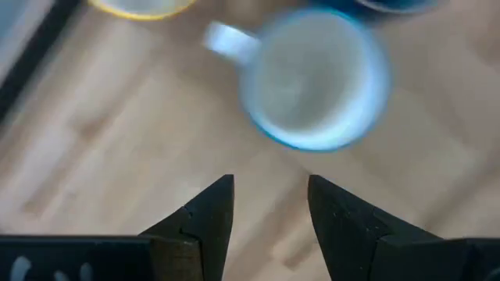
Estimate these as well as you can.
To face the mug at (314, 80) head-on, the hand should translate 3cm right and 4cm up.
The axial distance from the jaws to the mug at (314, 80) is 6cm.
